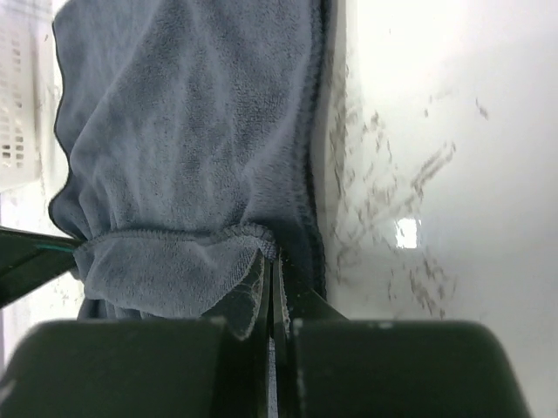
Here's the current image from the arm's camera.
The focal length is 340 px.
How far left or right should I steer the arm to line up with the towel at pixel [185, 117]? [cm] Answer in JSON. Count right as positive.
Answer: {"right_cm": -5.2}
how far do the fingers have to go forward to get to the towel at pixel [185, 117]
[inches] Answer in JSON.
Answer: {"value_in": 3.5}
